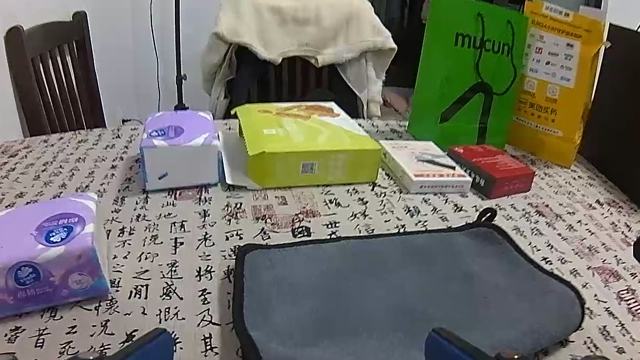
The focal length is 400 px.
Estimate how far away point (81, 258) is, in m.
0.28
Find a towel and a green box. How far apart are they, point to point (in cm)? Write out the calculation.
Towel: at (387, 299), depth ≈ 32.0 cm
Green box: at (305, 146), depth ≈ 47.6 cm
Offset across the image ≈ 17.4 cm
Depth offset = 47.6 − 32.0 = 15.6 cm
Total distance = √(offset across the image² + depth offset²) = √(17.4² + 15.6²) = 23.4 cm
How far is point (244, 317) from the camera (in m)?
0.28
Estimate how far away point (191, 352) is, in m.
0.28
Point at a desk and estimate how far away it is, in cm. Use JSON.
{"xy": [196, 219], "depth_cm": 42.5}
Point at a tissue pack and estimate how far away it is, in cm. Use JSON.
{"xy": [34, 252], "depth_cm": 26.2}
